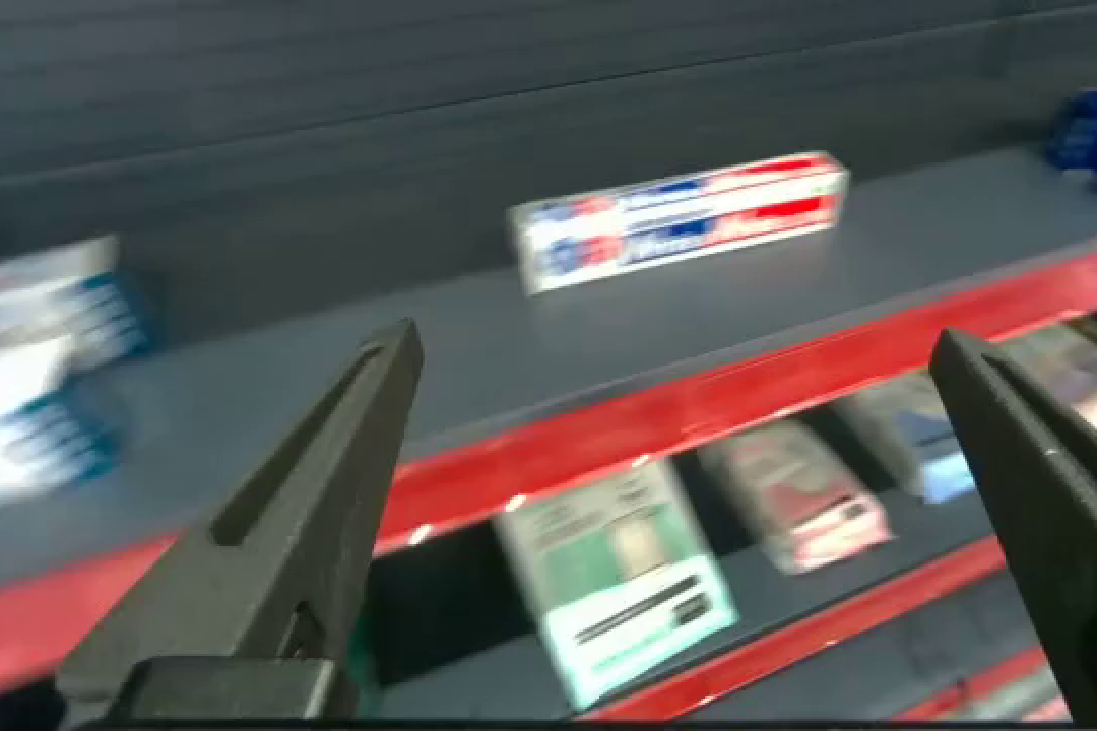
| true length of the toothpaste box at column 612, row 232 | 20.4 cm |
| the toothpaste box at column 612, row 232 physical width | 4.9 cm |
